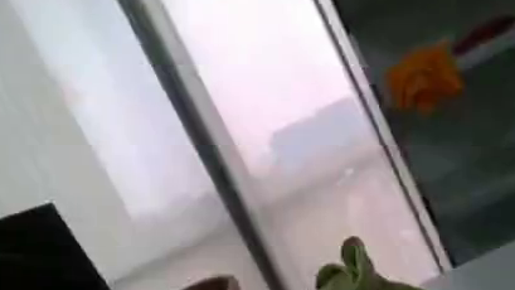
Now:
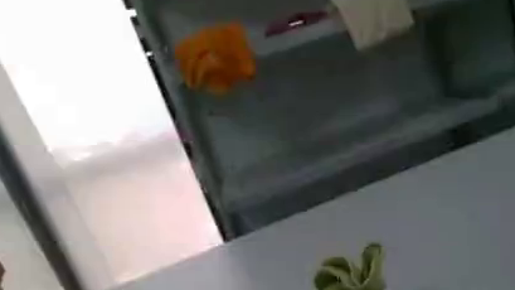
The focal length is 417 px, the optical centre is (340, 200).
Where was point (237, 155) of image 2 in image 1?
[428, 170]
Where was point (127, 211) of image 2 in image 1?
[326, 231]
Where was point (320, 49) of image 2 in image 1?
[504, 54]
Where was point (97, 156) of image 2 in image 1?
[300, 184]
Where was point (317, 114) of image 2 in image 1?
[506, 119]
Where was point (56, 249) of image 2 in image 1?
[271, 267]
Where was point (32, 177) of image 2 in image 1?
[250, 206]
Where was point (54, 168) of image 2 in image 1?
[267, 197]
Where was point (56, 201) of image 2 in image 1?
[269, 226]
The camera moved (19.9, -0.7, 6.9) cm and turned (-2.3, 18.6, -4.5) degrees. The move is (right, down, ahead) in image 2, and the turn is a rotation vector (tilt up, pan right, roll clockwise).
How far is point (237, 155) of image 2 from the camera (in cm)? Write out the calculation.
In image 1: (428, 170)
Lens distortion: small
With the camera's turn undone = (428, 170) rotated by (2.3, -18.6, 4.5) degrees = (294, 155)
Shift in x = 294 - 237 = 57 px
Pixels from centre = 294 - 340 = -46 px
Depth = (focal length * move right - pixels from centre * move ahead) / shift = (417 * 19.9 - (-46) * 6.9) / 57 = (8298.3 - (-317.4)) / 57 = 8615.7 / 57 = 151.2 cm
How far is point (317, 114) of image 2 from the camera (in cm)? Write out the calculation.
In image 1: (506, 119)
Lens distortion: small
With the camera's turn undone = (506, 119) rotated by (2.3, -18.6, 4.5) degrees = (369, 115)
Shift in x = 369 - 317 = 52 px
Pixels from centre = 369 - 340 = 29 px
Depth = (focal length * move right - pixels from centre * move ahead) / shift = (417 * 19.9 - 29 * 6.9) / 52 = (8298.3 - 200.1) / 52 = 8098.2 / 52 = 155.7 cm
